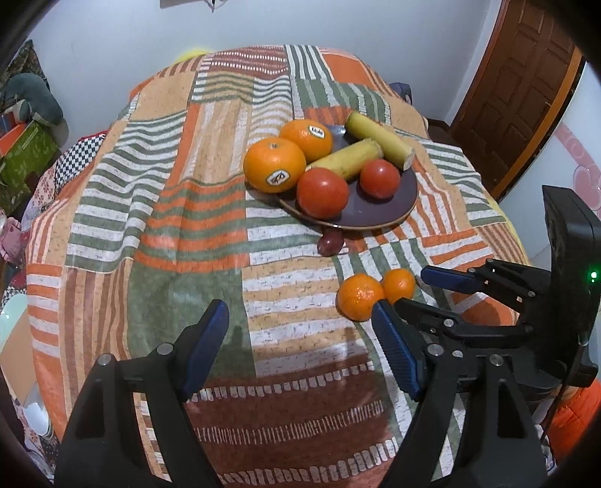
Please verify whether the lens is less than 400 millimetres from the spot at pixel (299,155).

yes

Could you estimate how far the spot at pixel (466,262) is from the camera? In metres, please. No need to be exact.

Estimated at 0.22 metres.

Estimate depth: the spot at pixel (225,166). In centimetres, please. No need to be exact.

That's 27 centimetres.

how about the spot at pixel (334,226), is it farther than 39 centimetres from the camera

no

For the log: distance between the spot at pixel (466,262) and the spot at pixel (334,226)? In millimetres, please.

roughly 164 millimetres

